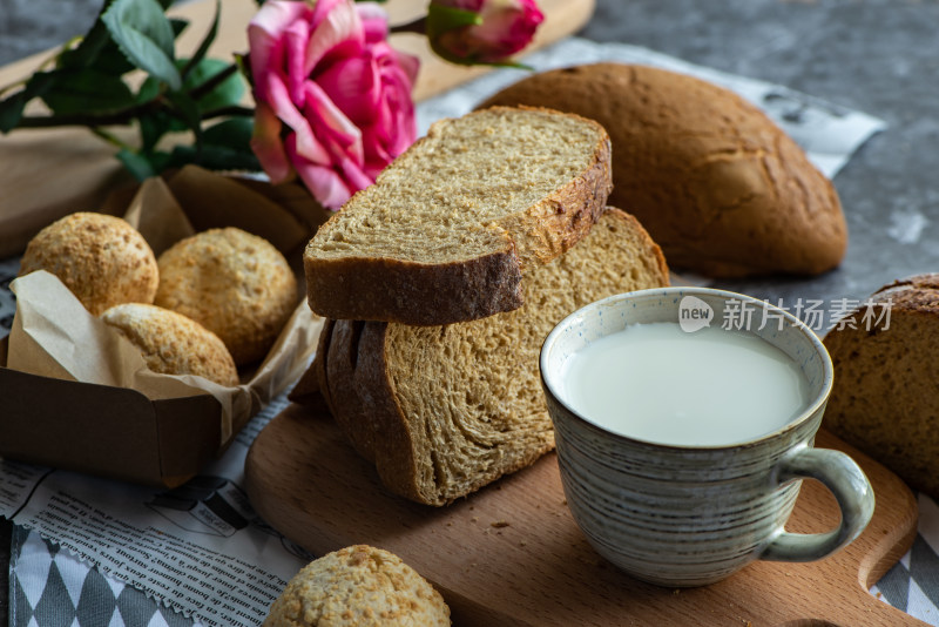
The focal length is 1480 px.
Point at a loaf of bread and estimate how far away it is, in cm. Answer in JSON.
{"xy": [702, 169], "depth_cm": 66.9}
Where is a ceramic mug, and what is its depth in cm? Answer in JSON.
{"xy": [695, 480], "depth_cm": 43.2}
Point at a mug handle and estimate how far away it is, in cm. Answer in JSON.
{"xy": [843, 493], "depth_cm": 42.6}
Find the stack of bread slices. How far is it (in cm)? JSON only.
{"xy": [466, 294], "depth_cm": 48.4}
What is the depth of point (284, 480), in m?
0.517
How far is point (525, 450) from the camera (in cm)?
52.3
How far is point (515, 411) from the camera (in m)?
0.527
